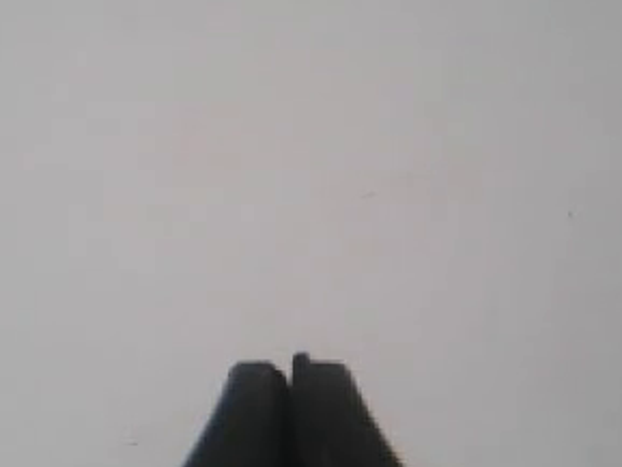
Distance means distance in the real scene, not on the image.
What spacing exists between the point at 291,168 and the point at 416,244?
0.248ft

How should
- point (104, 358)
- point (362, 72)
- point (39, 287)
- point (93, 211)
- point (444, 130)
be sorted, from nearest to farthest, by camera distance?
point (104, 358) → point (39, 287) → point (93, 211) → point (444, 130) → point (362, 72)

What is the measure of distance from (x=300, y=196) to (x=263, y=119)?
6.3cm

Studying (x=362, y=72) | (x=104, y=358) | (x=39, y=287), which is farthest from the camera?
(x=362, y=72)

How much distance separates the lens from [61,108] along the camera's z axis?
537mm

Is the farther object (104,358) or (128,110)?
(128,110)

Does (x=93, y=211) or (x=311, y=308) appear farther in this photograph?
(x=93, y=211)

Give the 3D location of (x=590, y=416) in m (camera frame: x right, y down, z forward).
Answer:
(0.099, 0.064, 0.386)

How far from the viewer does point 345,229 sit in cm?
46.2

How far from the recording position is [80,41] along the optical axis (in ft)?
1.913

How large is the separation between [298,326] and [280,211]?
0.068 metres

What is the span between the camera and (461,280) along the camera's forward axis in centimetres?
43.7

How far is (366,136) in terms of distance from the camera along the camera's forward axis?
0.509 meters

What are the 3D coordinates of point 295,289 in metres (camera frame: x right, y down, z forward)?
(-0.006, 0.023, 0.436)

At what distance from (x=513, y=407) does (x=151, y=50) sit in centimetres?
29.3

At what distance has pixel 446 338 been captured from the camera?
414 mm

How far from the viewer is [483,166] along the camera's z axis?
48.8 cm

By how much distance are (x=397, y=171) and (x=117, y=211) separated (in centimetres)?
12.9

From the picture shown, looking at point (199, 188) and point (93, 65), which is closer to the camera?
point (199, 188)

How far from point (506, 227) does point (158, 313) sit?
6.01 inches

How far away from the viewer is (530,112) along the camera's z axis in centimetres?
51.6

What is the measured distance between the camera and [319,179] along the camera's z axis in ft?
1.597

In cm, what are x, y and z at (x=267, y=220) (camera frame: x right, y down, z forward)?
(-1.9, -0.6, 46.7)
